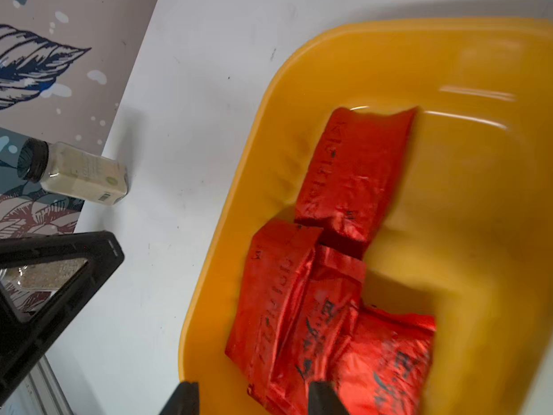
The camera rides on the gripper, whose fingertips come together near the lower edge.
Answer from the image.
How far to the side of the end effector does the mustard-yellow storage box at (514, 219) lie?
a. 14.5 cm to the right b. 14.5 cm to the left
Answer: a
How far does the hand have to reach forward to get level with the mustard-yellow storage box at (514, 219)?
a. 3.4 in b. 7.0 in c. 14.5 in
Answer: a
